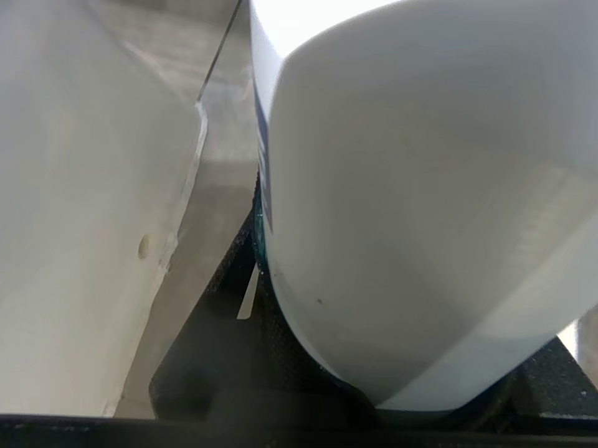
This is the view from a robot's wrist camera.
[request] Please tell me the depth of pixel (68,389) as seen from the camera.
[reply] Close to 8 in.
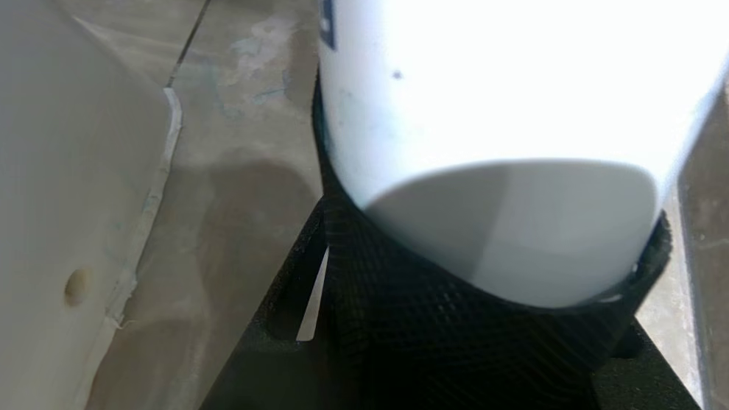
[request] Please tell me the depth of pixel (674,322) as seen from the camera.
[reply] Close to 9 in.
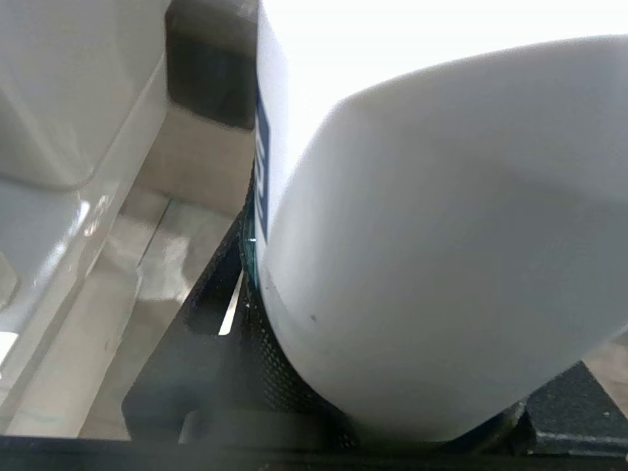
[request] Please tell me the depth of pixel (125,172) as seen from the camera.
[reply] Close to 12 in.
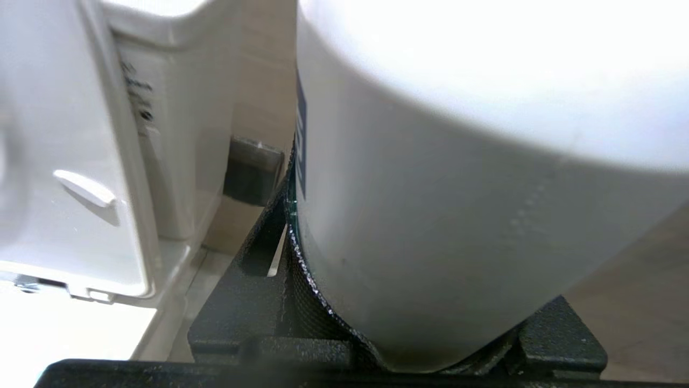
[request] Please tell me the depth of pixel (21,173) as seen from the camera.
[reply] Close to 11 in.
